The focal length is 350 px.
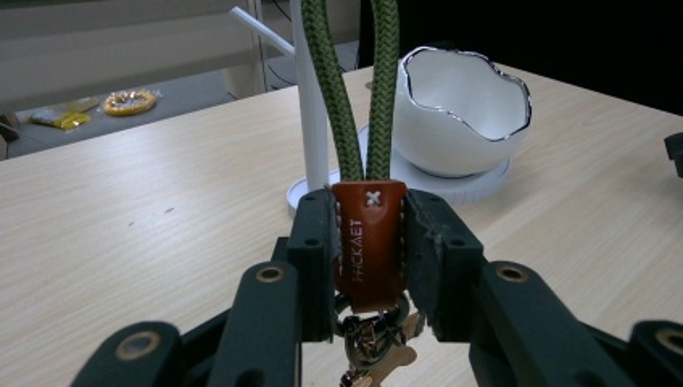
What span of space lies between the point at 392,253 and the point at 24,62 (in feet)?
5.189

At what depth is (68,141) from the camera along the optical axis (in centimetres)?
164.9

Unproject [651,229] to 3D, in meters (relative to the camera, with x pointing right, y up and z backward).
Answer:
(0.275, -0.033, -0.305)

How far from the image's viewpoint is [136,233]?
0.297 metres

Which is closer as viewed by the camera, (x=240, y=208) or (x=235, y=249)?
(x=235, y=249)

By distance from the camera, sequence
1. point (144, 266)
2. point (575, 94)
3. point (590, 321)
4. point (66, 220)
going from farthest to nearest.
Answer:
point (575, 94) → point (66, 220) → point (144, 266) → point (590, 321)

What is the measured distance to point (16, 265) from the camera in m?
0.265

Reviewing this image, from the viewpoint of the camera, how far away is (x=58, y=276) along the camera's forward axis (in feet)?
0.845

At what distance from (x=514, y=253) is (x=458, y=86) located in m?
0.182

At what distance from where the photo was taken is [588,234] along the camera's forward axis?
301 mm

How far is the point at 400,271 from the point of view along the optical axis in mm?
97

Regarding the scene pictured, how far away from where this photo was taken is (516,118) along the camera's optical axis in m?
0.326

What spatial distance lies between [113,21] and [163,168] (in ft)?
3.989

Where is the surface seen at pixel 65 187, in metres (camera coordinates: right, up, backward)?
(-0.276, 0.005, -0.348)

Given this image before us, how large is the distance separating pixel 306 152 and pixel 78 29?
1.374 meters

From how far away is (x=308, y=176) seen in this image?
11.96 inches

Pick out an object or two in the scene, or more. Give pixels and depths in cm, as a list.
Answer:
- keychain (368,242): 9.4 cm

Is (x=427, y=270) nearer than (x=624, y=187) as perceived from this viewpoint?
Yes
